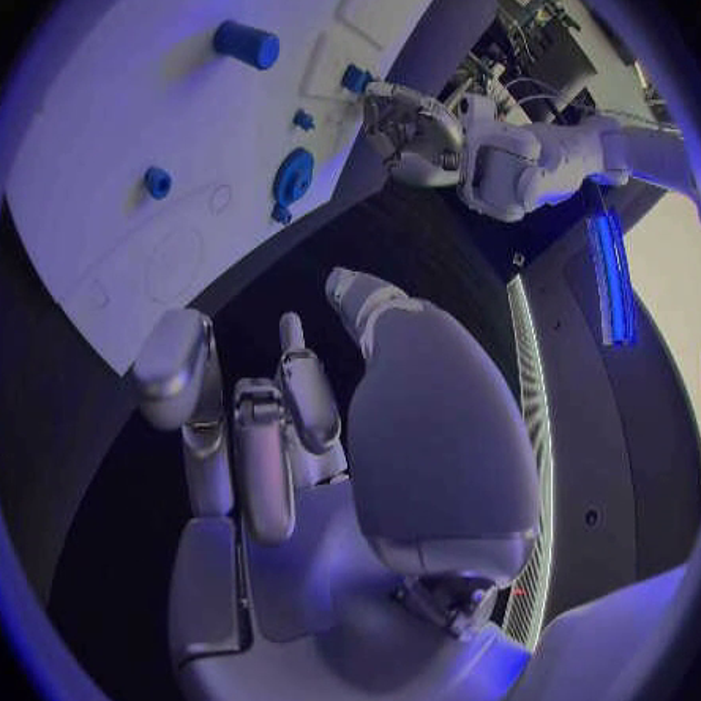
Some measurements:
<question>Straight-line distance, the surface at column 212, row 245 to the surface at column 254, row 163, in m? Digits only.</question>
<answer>0.075</answer>
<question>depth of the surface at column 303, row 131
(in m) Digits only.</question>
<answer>0.175</answer>
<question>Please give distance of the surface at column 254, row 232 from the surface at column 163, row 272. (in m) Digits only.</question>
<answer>0.122</answer>
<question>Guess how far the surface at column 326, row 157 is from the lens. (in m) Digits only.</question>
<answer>0.251</answer>
